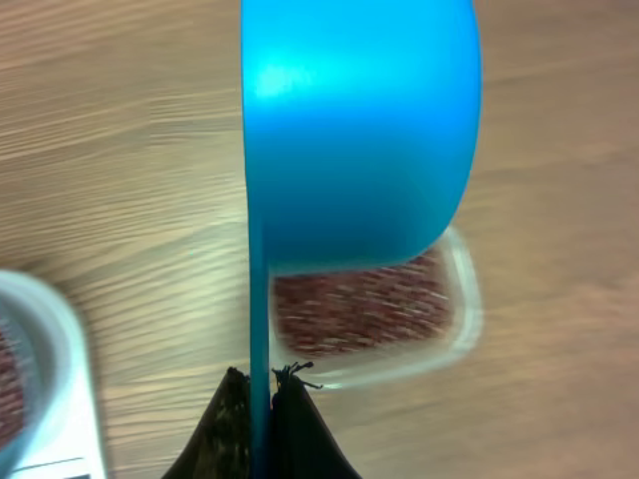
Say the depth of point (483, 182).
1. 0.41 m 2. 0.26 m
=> 1
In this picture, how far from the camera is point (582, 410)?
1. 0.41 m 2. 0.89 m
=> 1
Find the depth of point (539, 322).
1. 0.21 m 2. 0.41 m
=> 2
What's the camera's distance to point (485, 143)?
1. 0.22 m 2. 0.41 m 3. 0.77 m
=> 2
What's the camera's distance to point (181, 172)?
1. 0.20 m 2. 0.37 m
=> 2
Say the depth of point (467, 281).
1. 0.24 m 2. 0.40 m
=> 2
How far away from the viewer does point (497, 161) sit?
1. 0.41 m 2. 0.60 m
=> 1
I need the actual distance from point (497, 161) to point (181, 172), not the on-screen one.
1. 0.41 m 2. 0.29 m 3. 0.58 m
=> 2
